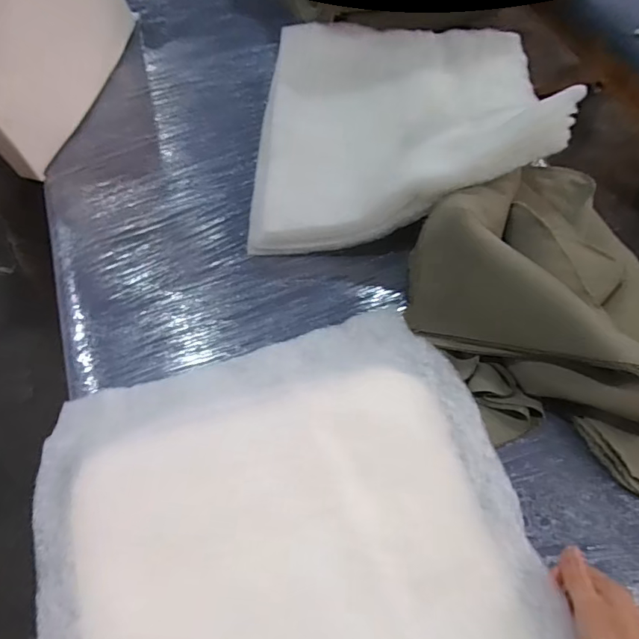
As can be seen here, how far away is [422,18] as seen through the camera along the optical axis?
40.02 inches

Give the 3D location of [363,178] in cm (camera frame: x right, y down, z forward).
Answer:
(7.3, -23.1, 80.1)

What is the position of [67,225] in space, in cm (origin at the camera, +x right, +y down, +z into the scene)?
(-43.3, -16.1, 83.8)

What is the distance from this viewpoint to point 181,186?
0.879 m

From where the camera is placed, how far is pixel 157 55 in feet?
3.418

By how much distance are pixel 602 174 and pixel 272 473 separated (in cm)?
155.3

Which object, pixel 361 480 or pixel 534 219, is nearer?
pixel 361 480

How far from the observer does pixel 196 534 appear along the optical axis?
0.552m

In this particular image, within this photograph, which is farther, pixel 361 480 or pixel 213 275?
pixel 213 275

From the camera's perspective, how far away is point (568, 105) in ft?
2.216

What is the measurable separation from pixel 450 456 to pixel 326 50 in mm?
799

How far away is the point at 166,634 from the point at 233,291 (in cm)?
46.4

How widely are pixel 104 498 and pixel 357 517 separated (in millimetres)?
291

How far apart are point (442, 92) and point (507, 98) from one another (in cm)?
11.8

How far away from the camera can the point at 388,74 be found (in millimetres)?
939

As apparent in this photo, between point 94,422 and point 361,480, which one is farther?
point 94,422

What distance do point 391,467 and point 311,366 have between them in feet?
0.557

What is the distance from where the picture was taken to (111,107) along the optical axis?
97.0cm

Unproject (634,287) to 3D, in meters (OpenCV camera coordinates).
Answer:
(0.471, -0.048, 0.731)

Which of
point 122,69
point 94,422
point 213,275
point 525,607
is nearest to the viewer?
point 525,607

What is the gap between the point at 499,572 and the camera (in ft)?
1.759

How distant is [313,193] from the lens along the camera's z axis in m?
0.793

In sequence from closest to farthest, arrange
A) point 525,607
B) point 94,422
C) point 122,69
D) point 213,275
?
point 525,607 < point 94,422 < point 213,275 < point 122,69
